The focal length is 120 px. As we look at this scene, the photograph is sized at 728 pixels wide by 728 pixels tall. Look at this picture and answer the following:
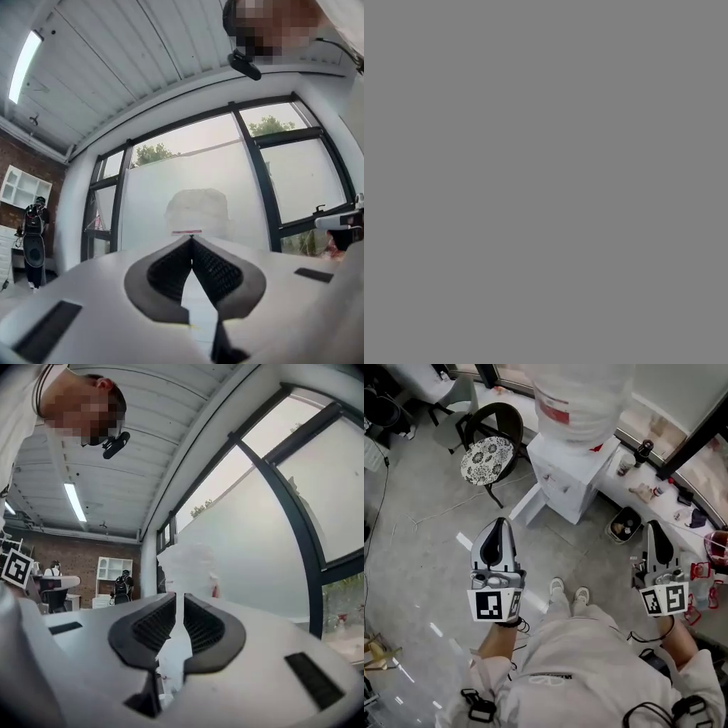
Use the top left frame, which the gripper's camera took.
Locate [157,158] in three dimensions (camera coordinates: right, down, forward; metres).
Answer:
(-0.324, -0.312, 1.516)

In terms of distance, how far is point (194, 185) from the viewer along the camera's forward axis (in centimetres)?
115.9

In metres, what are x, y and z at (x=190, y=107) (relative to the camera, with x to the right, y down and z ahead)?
(0.094, -0.953, 1.331)

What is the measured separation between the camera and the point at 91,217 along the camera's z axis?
1733 mm

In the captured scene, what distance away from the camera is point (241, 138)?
3.588ft

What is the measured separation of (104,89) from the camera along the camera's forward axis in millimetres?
1196

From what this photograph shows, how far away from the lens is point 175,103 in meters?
1.279

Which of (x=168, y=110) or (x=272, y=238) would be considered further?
(x=168, y=110)

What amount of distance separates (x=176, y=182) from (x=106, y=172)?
1567mm

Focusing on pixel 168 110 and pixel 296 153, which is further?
pixel 168 110

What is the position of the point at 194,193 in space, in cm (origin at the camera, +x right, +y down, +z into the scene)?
(4.8, 4.3, 44.0)

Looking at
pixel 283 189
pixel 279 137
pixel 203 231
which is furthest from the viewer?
pixel 279 137

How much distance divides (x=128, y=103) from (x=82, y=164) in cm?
138.2

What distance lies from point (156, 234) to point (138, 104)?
167.3cm

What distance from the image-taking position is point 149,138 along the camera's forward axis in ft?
5.591

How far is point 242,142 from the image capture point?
1088 mm

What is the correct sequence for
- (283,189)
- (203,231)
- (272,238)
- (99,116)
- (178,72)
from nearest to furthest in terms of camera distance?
(203,231), (272,238), (283,189), (178,72), (99,116)

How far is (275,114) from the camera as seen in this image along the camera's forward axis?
1.043 metres

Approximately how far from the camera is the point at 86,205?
1745 millimetres

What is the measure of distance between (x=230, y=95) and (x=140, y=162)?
1495 mm

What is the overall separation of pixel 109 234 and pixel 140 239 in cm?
47.5

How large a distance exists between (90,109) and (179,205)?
217.0cm

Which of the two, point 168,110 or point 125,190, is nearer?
point 168,110
